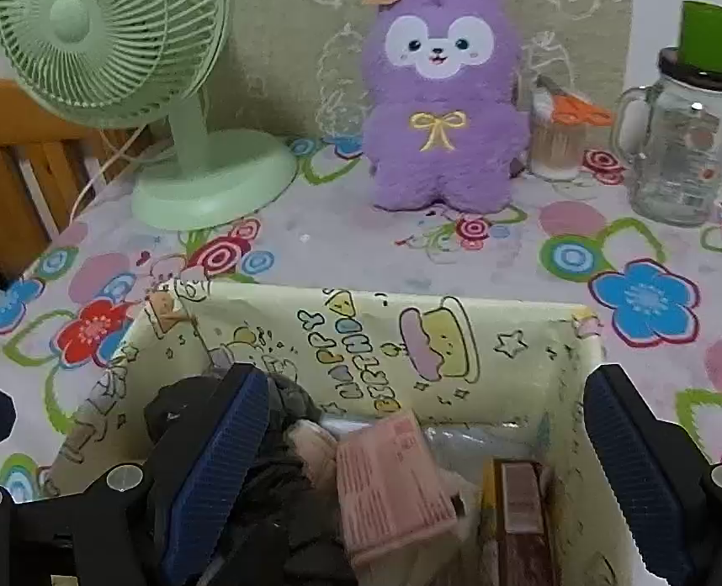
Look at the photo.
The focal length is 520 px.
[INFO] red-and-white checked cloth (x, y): Can't see any red-and-white checked cloth.
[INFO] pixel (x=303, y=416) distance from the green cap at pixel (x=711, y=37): 37.2 cm.
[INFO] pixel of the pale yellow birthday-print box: (x=396, y=335)
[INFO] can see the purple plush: Yes.
